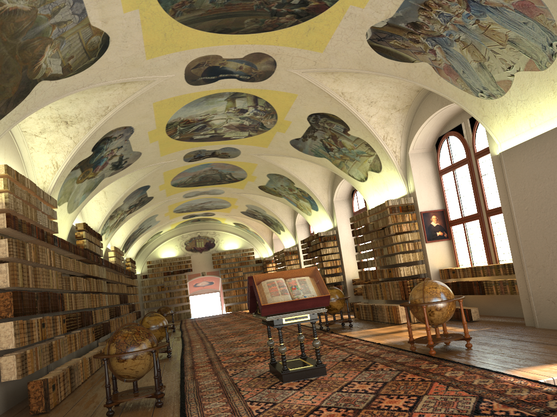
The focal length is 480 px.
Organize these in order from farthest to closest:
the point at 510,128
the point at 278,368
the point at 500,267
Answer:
the point at 500,267
the point at 510,128
the point at 278,368

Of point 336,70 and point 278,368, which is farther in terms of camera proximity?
point 336,70

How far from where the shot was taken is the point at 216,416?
686cm

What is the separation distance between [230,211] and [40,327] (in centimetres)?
2392

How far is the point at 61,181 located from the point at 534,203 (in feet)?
39.5

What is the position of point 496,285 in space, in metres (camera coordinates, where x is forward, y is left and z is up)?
(12.30, -5.55, -1.73)

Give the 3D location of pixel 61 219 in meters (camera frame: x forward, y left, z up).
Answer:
(15.19, 6.83, -0.03)

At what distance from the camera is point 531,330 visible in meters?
10.3

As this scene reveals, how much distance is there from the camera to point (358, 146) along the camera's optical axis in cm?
1634

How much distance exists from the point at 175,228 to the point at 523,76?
3240cm

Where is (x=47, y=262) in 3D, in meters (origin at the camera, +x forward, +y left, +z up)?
(11.49, 5.51, -1.06)

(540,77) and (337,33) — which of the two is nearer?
(540,77)

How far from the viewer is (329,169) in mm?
19325

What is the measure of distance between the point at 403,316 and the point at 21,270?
10371 millimetres

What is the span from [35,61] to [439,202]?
38.8ft

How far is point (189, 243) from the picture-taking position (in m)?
39.0

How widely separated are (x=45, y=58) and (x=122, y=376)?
19.2 feet

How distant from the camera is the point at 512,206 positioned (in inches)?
428

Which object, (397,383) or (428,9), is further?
(428,9)

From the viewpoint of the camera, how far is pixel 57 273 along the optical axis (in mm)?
12352

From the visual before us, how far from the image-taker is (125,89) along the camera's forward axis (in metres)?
12.1

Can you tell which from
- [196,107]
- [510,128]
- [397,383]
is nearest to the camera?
[397,383]

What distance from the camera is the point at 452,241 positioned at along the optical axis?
49.3 feet
